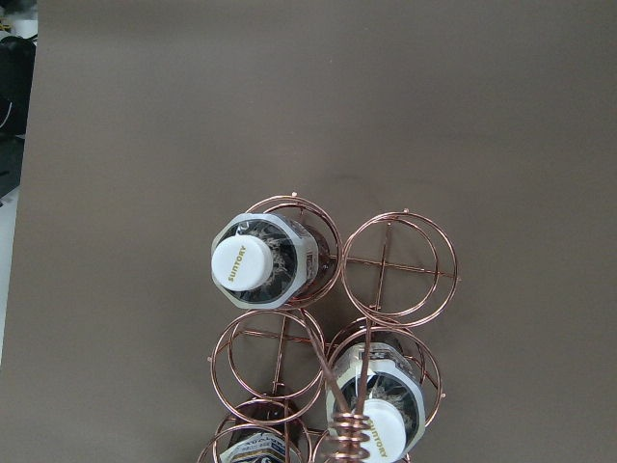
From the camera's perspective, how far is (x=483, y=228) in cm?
44.0

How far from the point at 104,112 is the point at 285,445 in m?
0.370

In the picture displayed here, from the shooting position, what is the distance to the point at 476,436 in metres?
0.432

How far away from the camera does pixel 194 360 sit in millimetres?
452

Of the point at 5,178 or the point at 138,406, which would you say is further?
the point at 5,178

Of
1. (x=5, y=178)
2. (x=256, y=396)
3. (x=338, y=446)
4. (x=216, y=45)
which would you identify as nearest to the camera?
(x=338, y=446)

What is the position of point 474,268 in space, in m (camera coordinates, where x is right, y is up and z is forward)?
(0.162, -0.034, 0.439)

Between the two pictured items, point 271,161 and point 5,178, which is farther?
point 5,178

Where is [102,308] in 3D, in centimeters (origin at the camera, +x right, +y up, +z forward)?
(-21.2, -7.6, 46.0)

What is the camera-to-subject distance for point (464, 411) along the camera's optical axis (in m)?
0.434

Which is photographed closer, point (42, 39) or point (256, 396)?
point (256, 396)

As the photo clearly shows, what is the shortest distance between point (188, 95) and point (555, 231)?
1.286 ft

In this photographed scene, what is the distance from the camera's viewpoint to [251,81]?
0.460 m

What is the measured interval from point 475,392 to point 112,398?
0.362 metres

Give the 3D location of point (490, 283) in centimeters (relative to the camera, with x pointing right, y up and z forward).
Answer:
(17.7, -4.8, 43.7)

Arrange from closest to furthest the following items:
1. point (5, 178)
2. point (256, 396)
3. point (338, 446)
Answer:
point (338, 446) → point (256, 396) → point (5, 178)

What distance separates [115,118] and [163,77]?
66mm

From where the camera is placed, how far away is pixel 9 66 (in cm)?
47.8

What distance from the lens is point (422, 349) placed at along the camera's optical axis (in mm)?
428

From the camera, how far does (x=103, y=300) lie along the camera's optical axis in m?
0.460

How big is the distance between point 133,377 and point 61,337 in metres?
0.087

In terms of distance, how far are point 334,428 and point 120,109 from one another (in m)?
0.388

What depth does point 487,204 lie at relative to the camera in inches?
17.36
